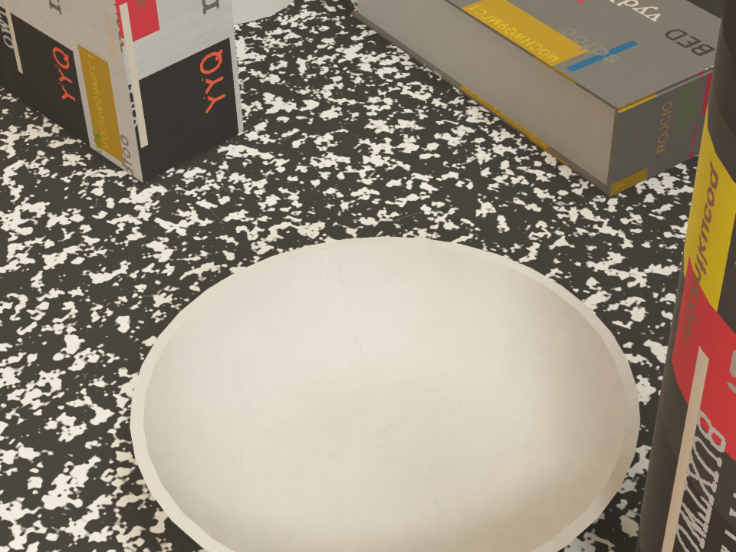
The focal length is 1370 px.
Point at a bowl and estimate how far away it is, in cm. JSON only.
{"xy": [385, 405], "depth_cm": 34.1}
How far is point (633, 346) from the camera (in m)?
0.362
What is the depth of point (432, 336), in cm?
35.4
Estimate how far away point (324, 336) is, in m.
0.354
